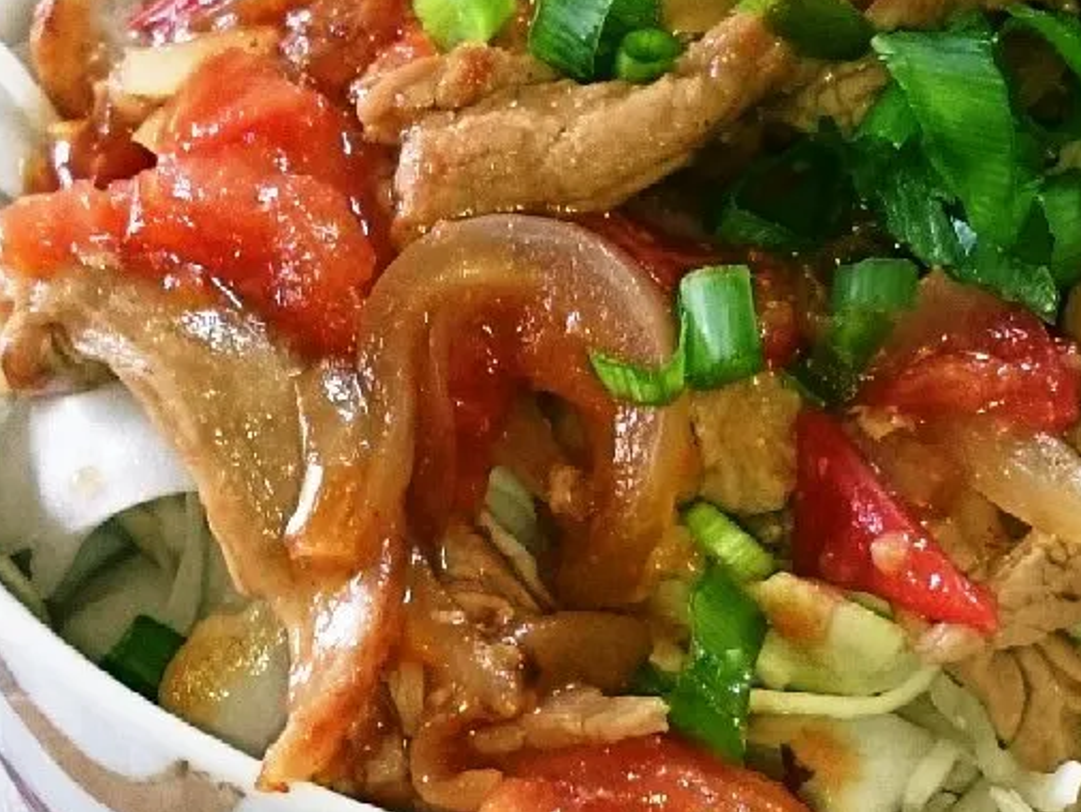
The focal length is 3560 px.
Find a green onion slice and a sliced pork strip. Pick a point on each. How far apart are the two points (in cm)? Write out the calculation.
Green onion slice: at (964, 120), depth ≈ 29.6 cm
Sliced pork strip: at (246, 477), depth ≈ 29.7 cm
Difference across the image ≈ 6.7 cm
Depth difference = 29.7 − 29.6 = 0.1 cm
Total distance = √(difference across the image² + depth difference²) = √(6.7² + 0.1²) = 6.7 cm
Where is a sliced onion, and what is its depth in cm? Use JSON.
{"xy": [550, 357], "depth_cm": 30.0}
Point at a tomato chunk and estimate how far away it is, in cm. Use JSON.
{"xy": [229, 206], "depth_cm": 30.7}
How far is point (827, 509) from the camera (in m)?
0.30
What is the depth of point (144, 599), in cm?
31.8
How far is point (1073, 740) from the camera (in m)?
0.31
